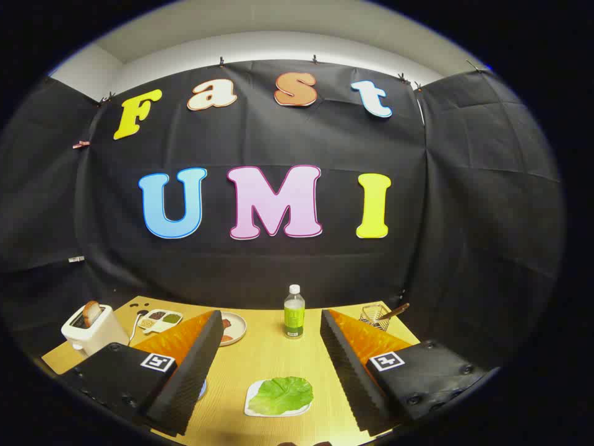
Input: need distance the small divided dish at (159, 319) to the round plate at (234, 327)
Roughly is fine. Don't use digits.
Output: thirty centimetres
Input: What's the camera's distance to the spot at (332, 110)? Roughly is fine. Don't use digits.
Output: seventy-five centimetres
Input: How far away does the green-labelled bottle at (294, 313) sit from the point where this was shot? Roughly is fine. Don't use digits.
Output: fifty-one centimetres
Input: I'm wondering how far the green-labelled bottle at (294, 313) is from the spot at (385, 361). Roughly is fine. Don't use digits.
Output: fifty centimetres
Input: what depth is the small divided dish at (159, 319) at
Roughly is fine. Don't use digits.
Output: fifty-four centimetres
Input: Work out whether the spot at (125, 199) or the round plate at (234, 327) is the more distant one.
Output: the spot at (125, 199)
Input: What depth would a depth sensor at the camera report for the spot at (146, 253)? Roughly is fine. Don't use digits.
Output: seventy-three centimetres
